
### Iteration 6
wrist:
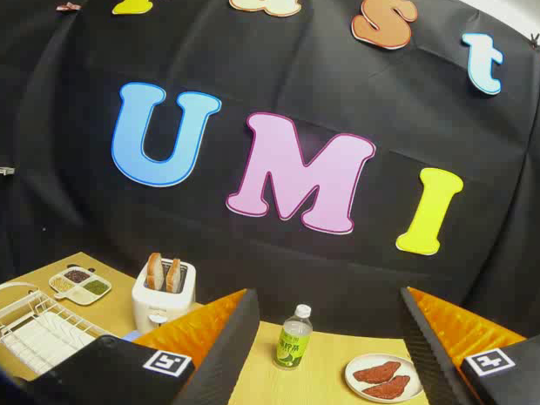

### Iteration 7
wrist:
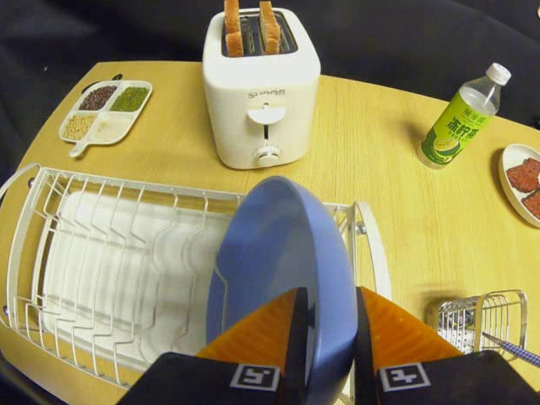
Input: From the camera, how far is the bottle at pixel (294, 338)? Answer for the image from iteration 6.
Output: around 0.491 m
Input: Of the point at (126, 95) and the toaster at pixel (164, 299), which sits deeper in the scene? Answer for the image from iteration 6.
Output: the point at (126, 95)
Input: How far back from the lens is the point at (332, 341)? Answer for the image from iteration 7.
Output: around 0.092 m
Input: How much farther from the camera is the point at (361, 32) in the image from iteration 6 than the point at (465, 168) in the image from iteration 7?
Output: 0.285 m
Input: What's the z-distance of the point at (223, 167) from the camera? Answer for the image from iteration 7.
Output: around 0.373 m
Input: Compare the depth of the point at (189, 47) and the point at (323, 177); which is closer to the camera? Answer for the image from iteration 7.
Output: the point at (323, 177)
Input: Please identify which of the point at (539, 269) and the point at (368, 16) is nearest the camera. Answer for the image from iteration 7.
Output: the point at (539, 269)
